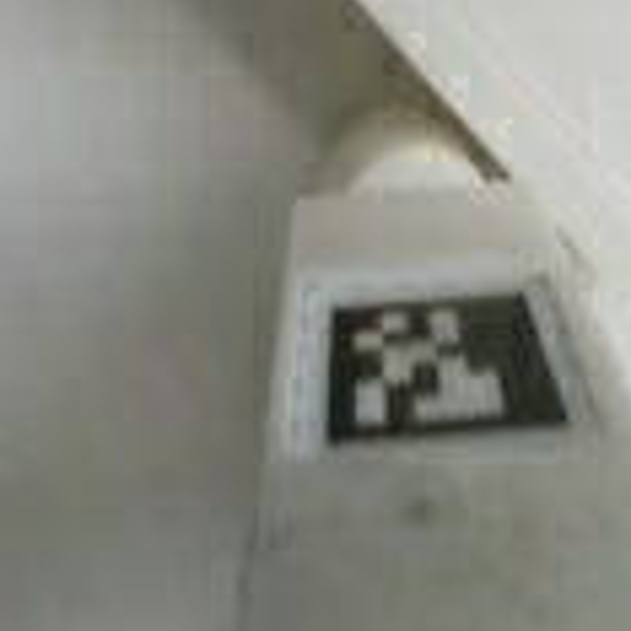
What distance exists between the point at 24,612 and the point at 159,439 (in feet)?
0.096

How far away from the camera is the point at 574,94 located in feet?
0.373

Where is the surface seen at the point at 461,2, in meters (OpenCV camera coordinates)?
(0.019, -0.023, 0.112)

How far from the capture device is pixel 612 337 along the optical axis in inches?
4.67

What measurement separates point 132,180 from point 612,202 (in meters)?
0.075

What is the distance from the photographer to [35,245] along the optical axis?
143 millimetres

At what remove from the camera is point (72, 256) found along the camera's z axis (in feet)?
0.470

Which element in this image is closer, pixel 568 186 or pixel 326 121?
pixel 568 186

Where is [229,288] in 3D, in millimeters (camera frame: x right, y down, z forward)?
(-14, -3, 144)

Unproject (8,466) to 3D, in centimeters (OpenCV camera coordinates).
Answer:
(-5.1, 1.4, 14.8)

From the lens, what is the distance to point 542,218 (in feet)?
0.364

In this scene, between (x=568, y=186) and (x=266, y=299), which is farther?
(x=266, y=299)

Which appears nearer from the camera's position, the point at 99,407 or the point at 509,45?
the point at 509,45

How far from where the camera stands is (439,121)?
0.128 m

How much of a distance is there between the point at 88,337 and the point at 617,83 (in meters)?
0.087

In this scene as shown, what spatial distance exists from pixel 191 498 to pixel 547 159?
7.0 centimetres

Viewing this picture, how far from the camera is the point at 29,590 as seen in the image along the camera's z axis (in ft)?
0.498

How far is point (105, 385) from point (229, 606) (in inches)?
1.20

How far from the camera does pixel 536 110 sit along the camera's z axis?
11.4 cm

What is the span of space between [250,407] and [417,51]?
5.1cm

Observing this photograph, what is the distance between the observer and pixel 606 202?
11.6 centimetres
